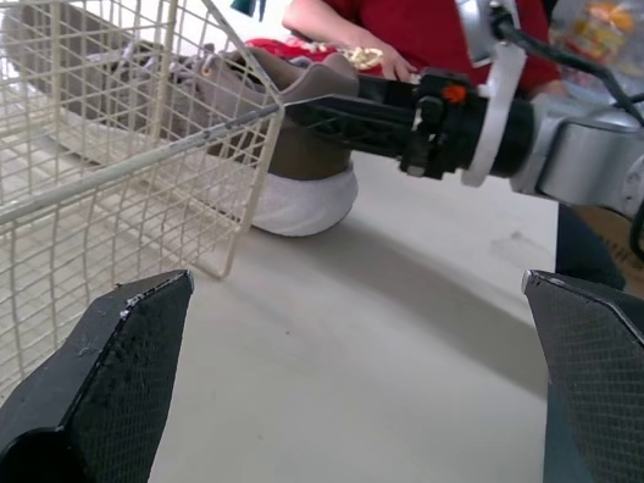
Query: Of the spot at pixel (395, 422) and the spot at pixel (75, 350), which sits deeper in the scene?
Result: The spot at pixel (395, 422)
Query: Which one is more distant from the lens: the spot at pixel (611, 386) or the spot at pixel (264, 307)?
Result: The spot at pixel (264, 307)
Query: Estimate the distance from the camera to the spot at pixel (315, 368). Report lengths in cm. Roughly is fine. Spell it out.
Result: Twenty-four centimetres
Query: What depth does the camera see the spot at pixel (61, 77) at, in cm? Roughly is fine. Spell it out.
Result: Twenty-seven centimetres
Query: From where this photo was taken, how far away is the spot at pixel (288, 382), in cm? Roughly is fine. Spell it out.
Result: Twenty-three centimetres
Query: distance between the spot at pixel (288, 382) and the spot at pixel (315, 368), in cm? Roughly is fine. Spell it out.
Result: Two centimetres
